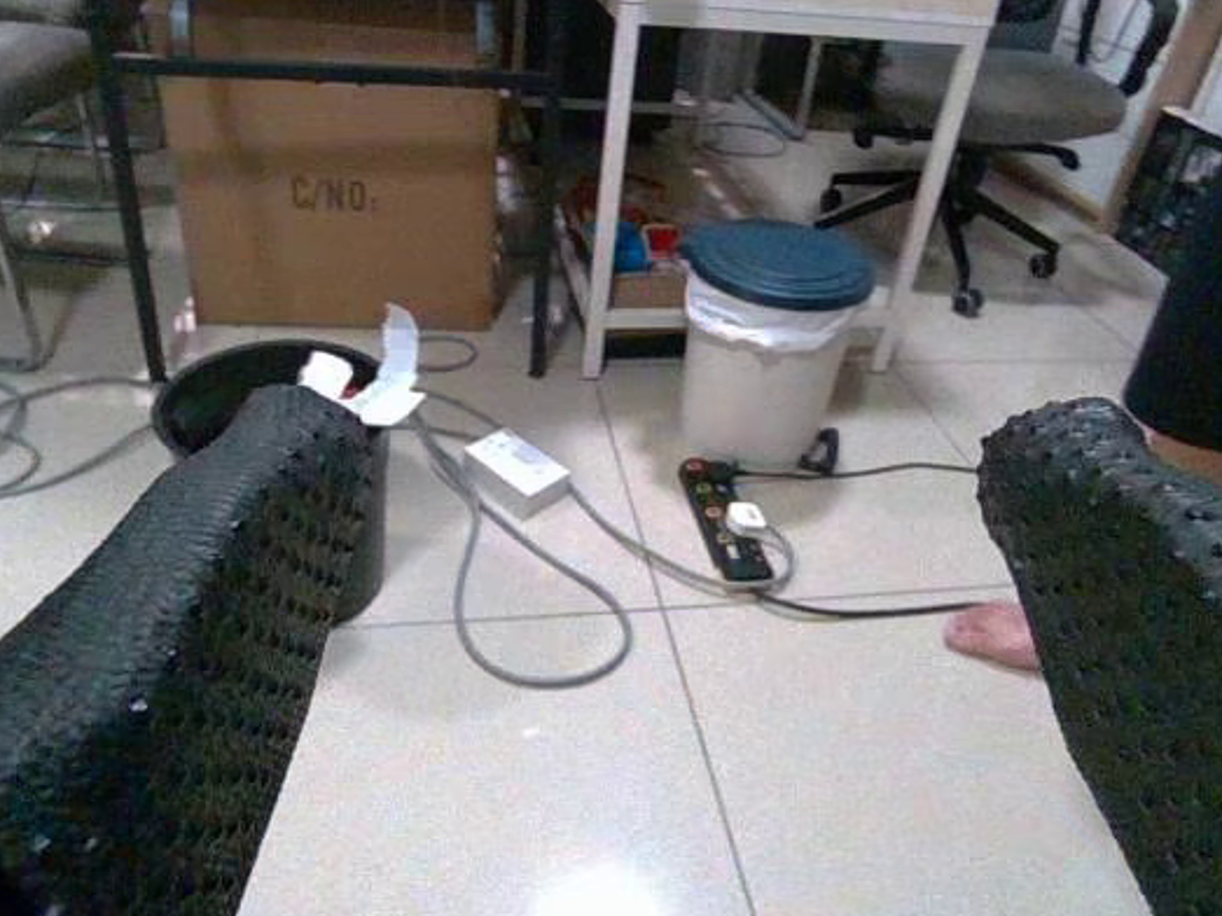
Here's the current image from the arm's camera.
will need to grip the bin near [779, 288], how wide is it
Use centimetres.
I'd estimate 21.6 cm.
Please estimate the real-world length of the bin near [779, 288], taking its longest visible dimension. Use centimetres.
Estimated 34.9 cm.
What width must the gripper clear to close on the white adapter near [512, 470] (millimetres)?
That'd be about 89 mm.
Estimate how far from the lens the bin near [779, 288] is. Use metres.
1.219 m, roughly.
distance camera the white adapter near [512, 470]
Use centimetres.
About 128.2 cm from the camera.
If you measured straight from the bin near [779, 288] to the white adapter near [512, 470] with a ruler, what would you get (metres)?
0.429 m
